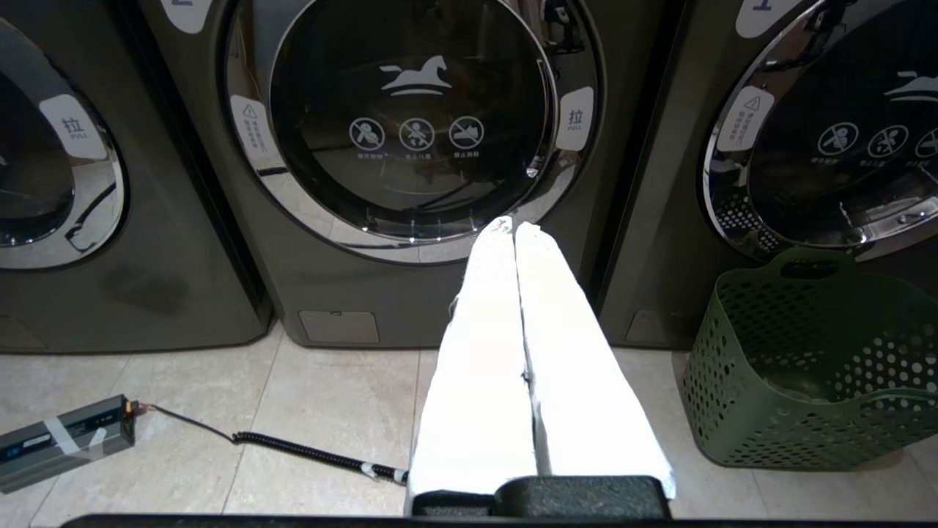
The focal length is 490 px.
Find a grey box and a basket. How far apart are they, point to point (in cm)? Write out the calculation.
Grey box: at (66, 439), depth ≈ 90.5 cm
Basket: at (807, 381), depth ≈ 102.9 cm
Difference in the image plane ≈ 148.8 cm
Depth difference = 102.9 - 90.5 = 12.4 cm
Total distance = sqrt(difference in the image plane^2 + depth difference^2) = sqrt(148.8^2 + 12.4^2) = 149.3 cm
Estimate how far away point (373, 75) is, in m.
0.653
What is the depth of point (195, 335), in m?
1.050
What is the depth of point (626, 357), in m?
1.098
